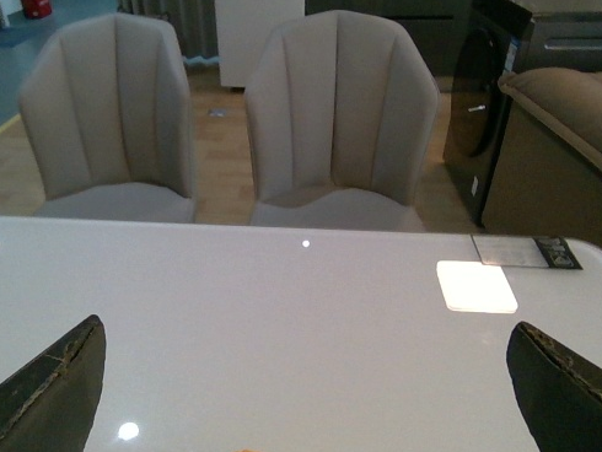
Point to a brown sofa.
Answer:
[597,124]

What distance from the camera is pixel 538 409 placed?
0.300 feet

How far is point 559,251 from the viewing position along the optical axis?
73.4 cm

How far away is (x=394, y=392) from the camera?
0.516 meters

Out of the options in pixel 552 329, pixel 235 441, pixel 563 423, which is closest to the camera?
pixel 563 423

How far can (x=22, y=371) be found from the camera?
0.077 m

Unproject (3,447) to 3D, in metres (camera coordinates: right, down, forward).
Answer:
(-0.041, 0.030, 0.064)

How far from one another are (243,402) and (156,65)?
0.881m

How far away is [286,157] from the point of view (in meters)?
1.213

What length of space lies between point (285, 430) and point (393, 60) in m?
0.887

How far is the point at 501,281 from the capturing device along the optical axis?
67.4cm

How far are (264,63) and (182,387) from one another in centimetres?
79.8

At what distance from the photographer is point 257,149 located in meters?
1.171

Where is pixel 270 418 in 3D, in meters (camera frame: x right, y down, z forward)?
(-0.030, 0.190, 0.480)

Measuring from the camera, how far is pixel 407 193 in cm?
121.6

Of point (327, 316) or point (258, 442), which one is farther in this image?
point (327, 316)

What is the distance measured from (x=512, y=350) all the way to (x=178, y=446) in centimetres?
41.7

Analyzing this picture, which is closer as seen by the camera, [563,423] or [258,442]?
[563,423]
